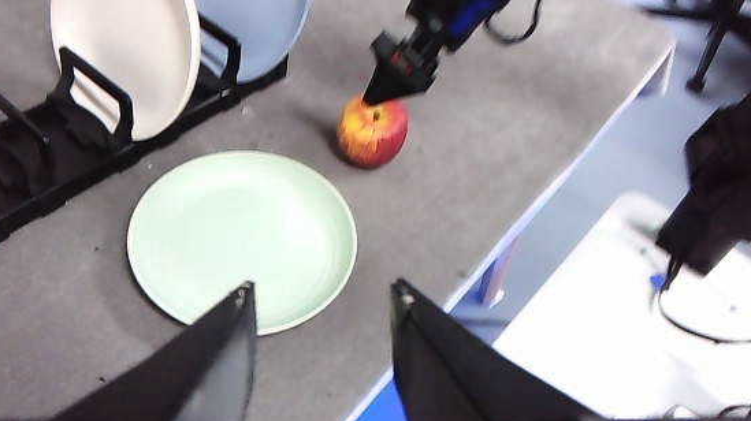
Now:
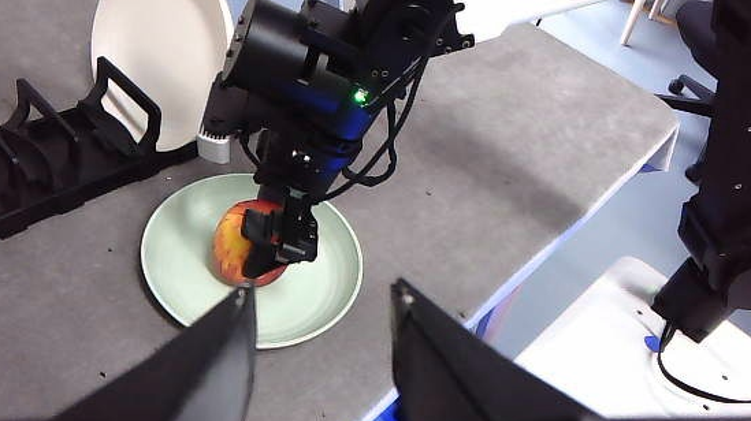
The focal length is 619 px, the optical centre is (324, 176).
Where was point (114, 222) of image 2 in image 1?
[98, 219]
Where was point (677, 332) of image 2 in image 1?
[683, 266]
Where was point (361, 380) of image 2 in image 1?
[364, 355]
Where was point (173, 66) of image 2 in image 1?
[138, 48]
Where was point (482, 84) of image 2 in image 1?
hidden
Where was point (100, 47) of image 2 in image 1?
[61, 34]
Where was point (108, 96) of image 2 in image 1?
[77, 86]
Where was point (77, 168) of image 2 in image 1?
[51, 169]
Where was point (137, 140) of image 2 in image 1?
[112, 130]
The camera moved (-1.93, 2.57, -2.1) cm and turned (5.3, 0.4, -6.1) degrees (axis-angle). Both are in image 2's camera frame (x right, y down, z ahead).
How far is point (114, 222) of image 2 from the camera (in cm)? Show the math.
Match in image 1: (98, 219)
Lens distortion: small
Without the rotation = (98, 219) rotated by (-5.3, -0.4, 6.1) degrees = (85, 252)
Shift in y = 252 - 222 = 30 px
Pixels from centre = 252 - 176 = 76 px
Depth = (focal length · move down - pixels from centre · move ahead) / shift = (619 · 2.57 - 76 · (-2.1)) / 30 = (1590.83 - (-159.6)) / 30 = 1750.43 / 30 = 58.3 cm
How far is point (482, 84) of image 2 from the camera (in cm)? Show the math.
Match in image 1: hidden, so can't triangulate
Estimated depth ≈ 88.7 cm
